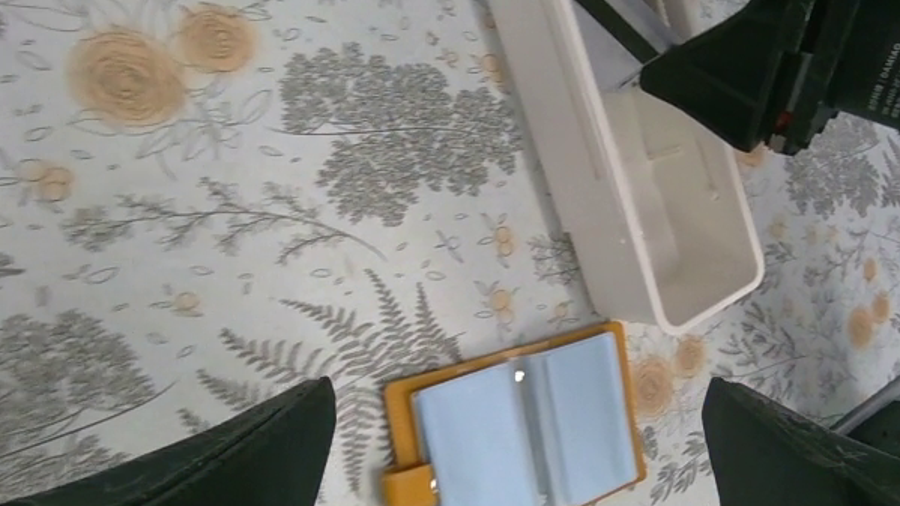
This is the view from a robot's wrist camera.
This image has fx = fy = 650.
How far forward along the gripper's axis does the white tray seen at (642, 170) sit relative to the gripper's fingertips in mm?
The forward offset of the white tray seen at (642, 170) from the gripper's fingertips along the gripper's axis is 259 mm.
Quick one: lateral offset from the jaws to the white tray seen at (642, 170) in mm?
Relative to the jaws, the side-to-side position of the white tray seen at (642, 170) is 73 mm to the right.
